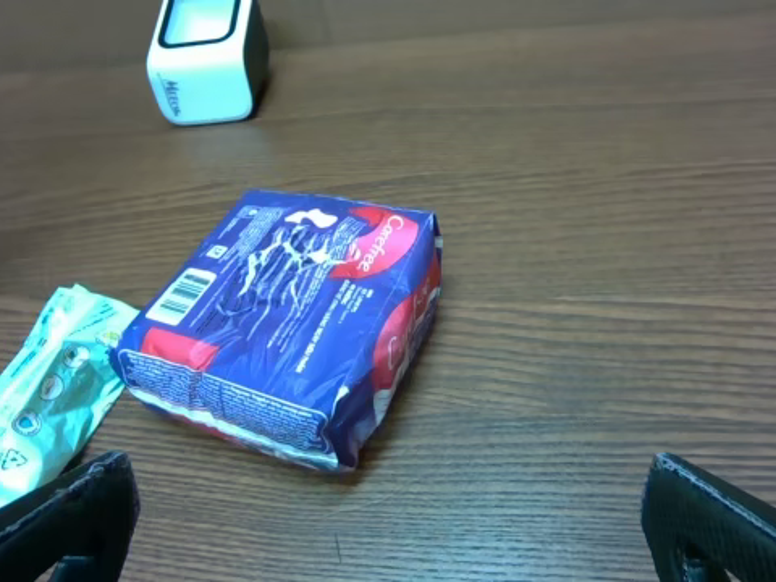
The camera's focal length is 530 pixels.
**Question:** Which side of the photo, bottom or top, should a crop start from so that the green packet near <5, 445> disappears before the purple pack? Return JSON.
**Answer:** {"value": "bottom"}

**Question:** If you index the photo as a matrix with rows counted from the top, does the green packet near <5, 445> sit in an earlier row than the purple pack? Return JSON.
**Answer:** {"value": "no"}

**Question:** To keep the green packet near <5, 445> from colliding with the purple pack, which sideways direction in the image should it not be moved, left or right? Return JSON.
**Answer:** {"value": "right"}

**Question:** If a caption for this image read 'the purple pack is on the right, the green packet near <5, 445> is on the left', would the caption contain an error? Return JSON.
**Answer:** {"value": "no"}

